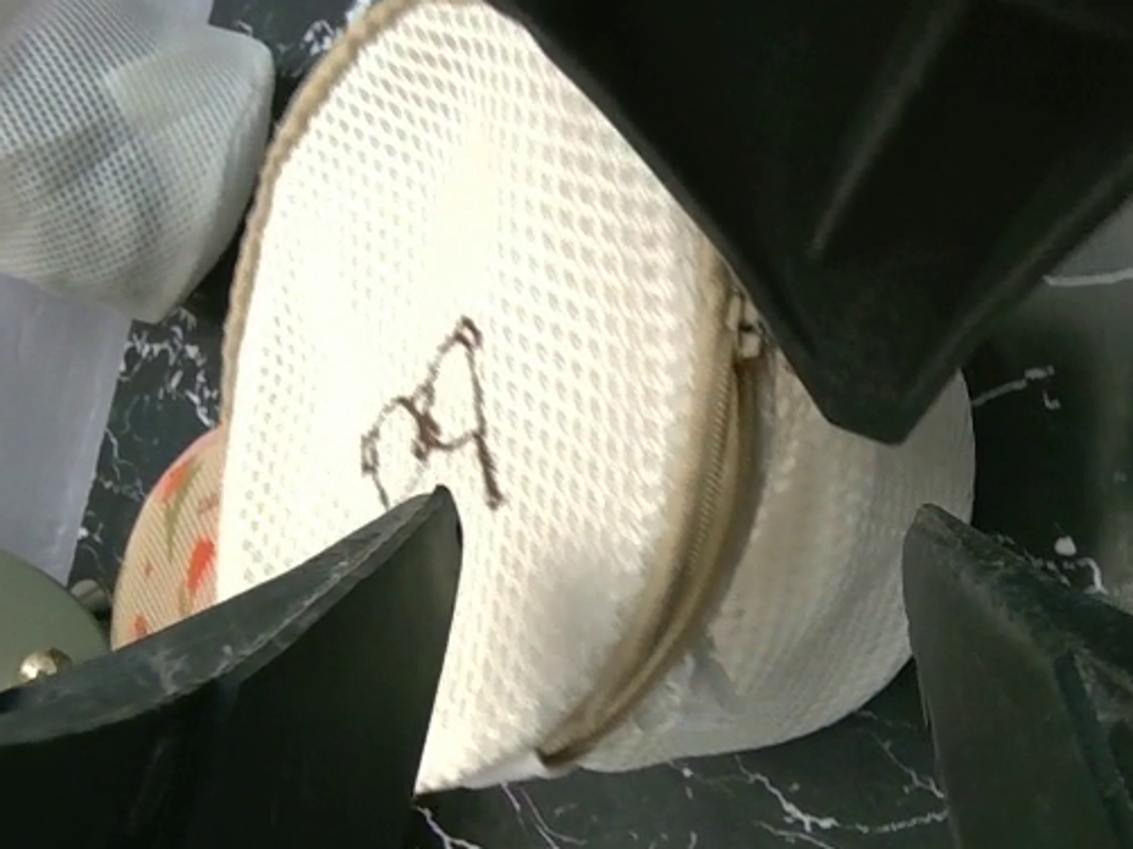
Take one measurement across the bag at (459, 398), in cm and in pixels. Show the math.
Actual size: about 18.3 cm
Opposite edges: (248, 229), (848, 711)
Size in pixels = sqrt((848 - 248)^2 + (711 - 229)^2) = 770 px
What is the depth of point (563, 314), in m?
0.162
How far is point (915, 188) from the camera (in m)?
0.108
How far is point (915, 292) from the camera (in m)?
0.120
